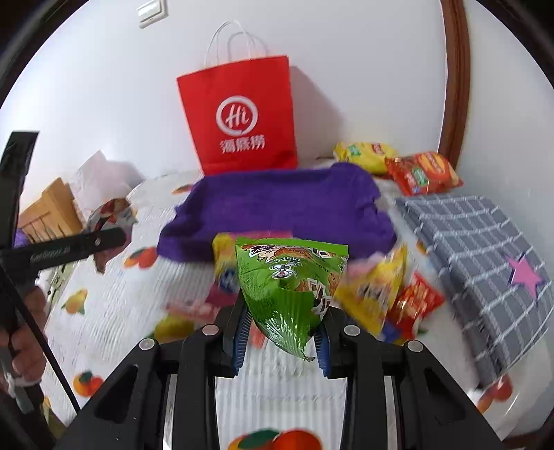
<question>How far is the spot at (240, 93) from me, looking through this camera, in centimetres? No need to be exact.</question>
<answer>34</answer>
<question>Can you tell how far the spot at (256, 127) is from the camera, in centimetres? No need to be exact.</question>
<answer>39</answer>
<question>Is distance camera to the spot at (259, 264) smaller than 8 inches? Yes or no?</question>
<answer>Yes.</answer>
